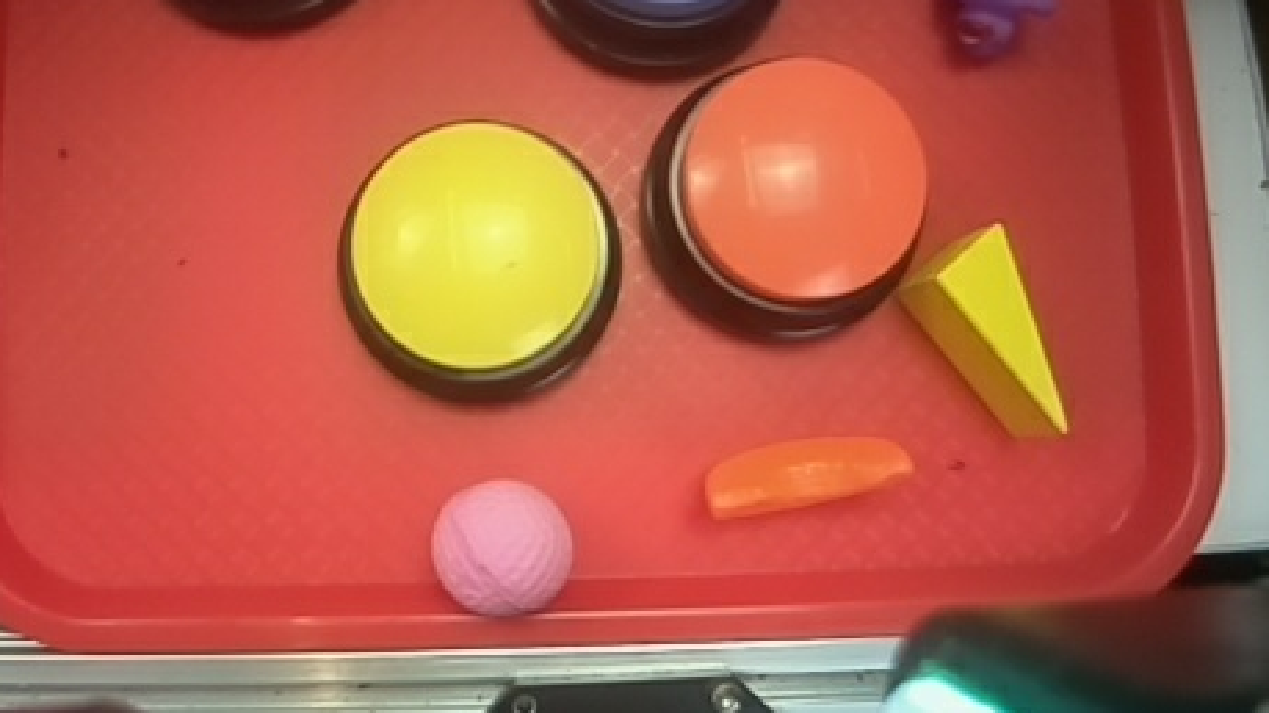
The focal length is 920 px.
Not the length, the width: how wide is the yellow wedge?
2.9 centimeters.

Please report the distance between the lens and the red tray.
28.5 centimeters.

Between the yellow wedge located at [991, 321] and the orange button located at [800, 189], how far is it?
6.9 centimeters.

